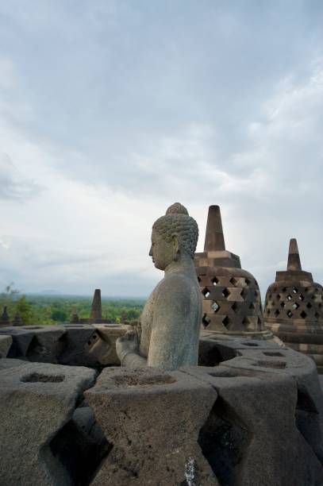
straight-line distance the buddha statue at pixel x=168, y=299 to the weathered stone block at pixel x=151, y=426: 0.73 metres
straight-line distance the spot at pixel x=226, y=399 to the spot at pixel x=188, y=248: 1.07 metres
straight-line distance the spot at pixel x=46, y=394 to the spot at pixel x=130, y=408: 0.34 metres
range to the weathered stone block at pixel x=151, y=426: 1.52 metres
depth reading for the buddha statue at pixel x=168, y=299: 2.14 metres
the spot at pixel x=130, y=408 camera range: 1.52 metres
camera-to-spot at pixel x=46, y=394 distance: 1.59 metres
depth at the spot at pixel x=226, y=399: 1.64 metres
